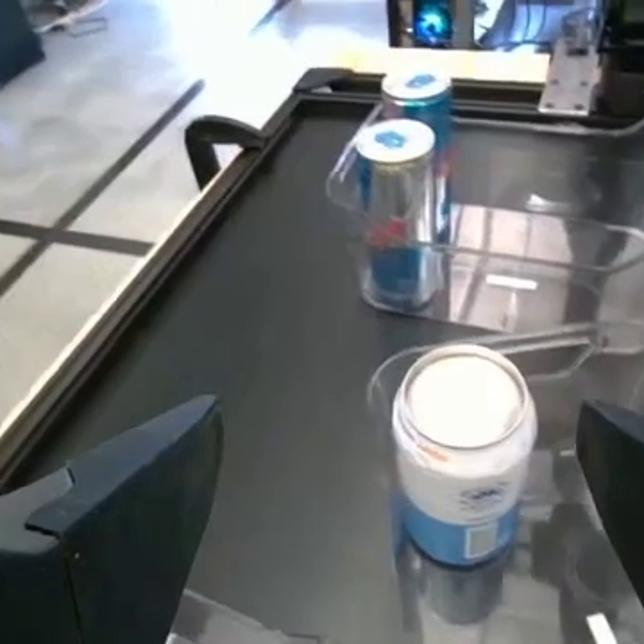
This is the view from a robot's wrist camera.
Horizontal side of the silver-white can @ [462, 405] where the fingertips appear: left
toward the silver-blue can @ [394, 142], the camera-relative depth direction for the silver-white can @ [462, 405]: farther
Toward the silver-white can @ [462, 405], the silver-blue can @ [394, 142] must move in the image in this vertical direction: down.
